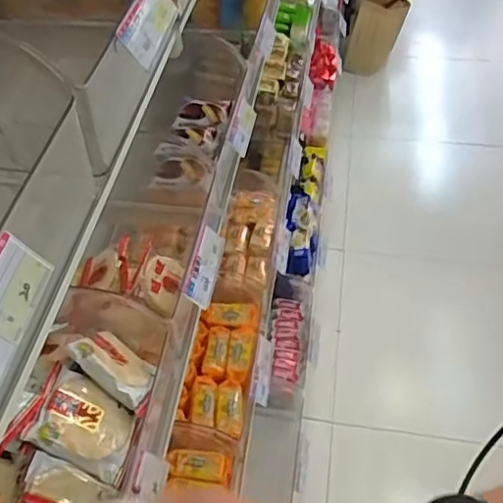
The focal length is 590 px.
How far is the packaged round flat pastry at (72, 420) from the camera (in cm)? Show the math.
Endpoints: (42, 405), (128, 450)
Physical size: about 9.0 cm
Apparent size = sqrt((128 - 42)^2 + (450 - 405)^2) = 97 px
Distance from the camera = focal length * physical size / apparent size = 590 * 9.0 / 97 = 54.7 cm
